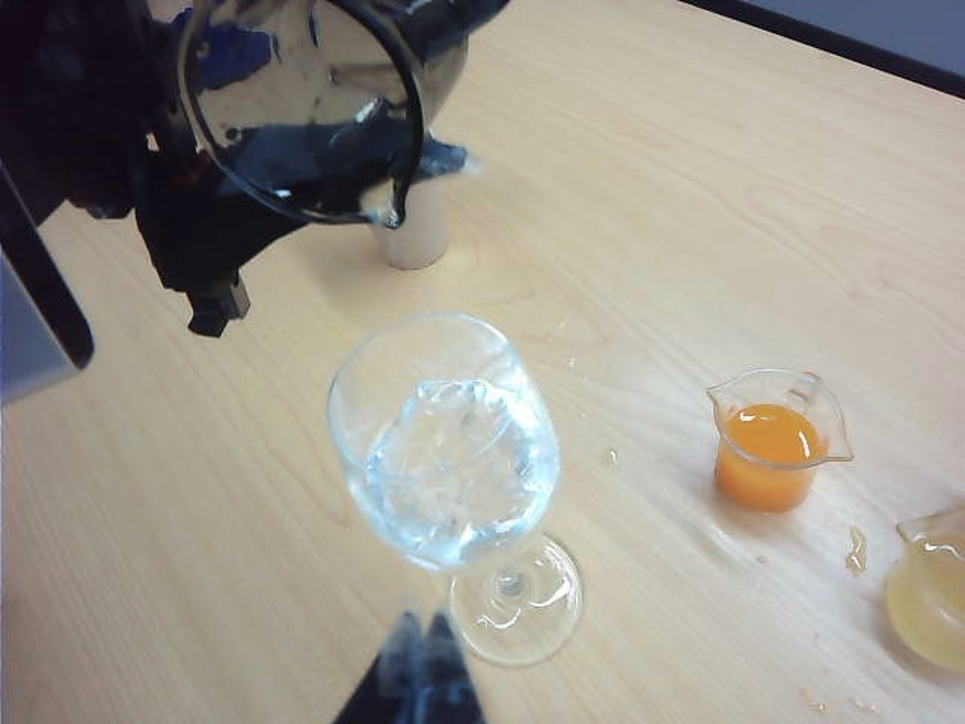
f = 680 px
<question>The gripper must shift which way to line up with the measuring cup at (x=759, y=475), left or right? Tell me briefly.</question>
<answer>With the gripper as reference, the measuring cup at (x=759, y=475) sits to the right.</answer>
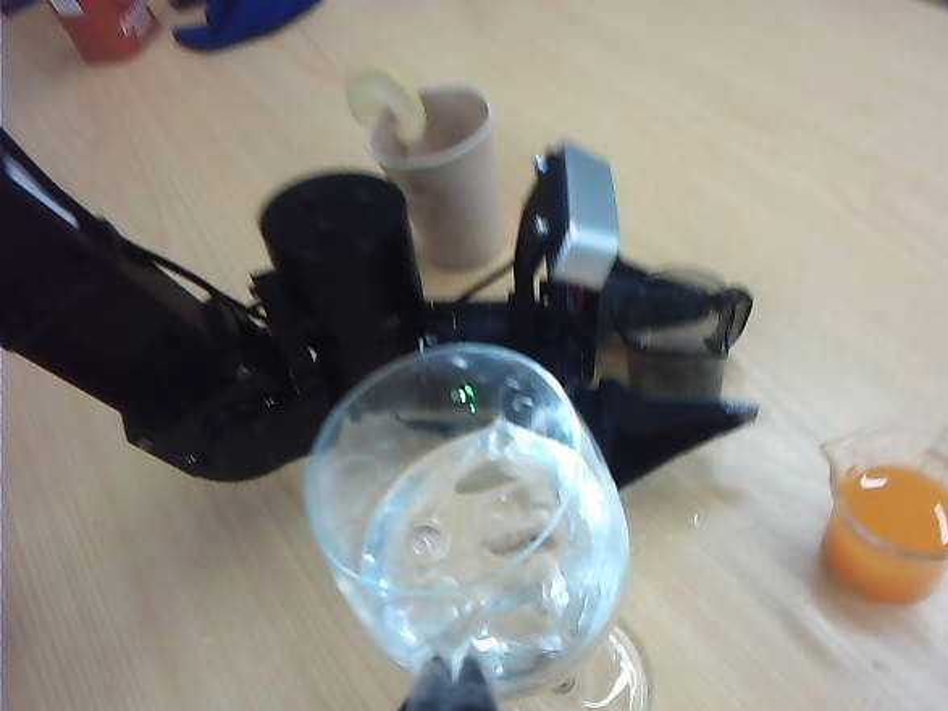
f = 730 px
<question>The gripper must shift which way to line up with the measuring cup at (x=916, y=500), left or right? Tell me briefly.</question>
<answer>With the gripper as reference, the measuring cup at (x=916, y=500) sits to the right.</answer>
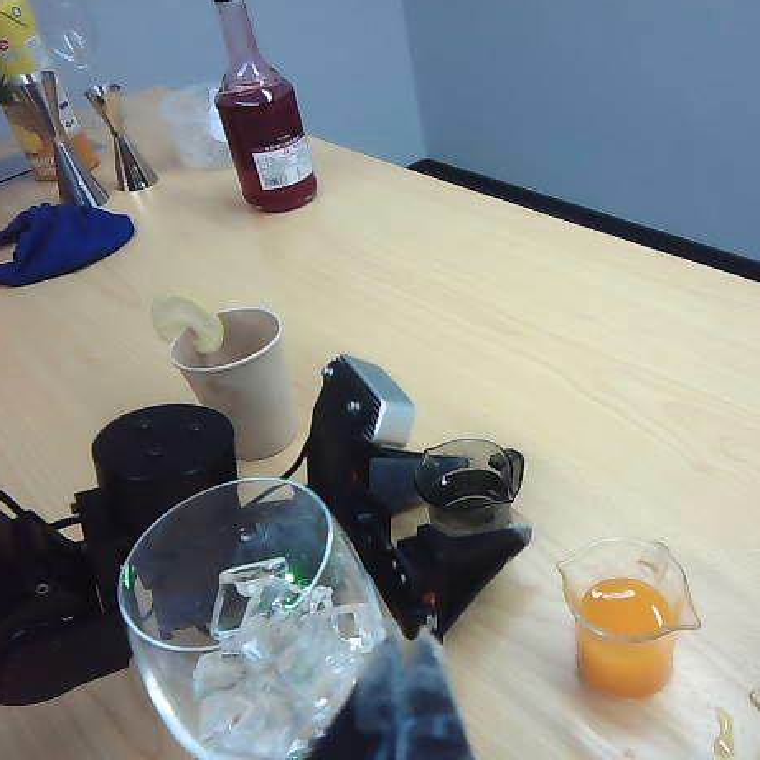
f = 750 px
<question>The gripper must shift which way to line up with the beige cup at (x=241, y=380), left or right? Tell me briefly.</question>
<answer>With the gripper as reference, the beige cup at (x=241, y=380) sits to the left.</answer>
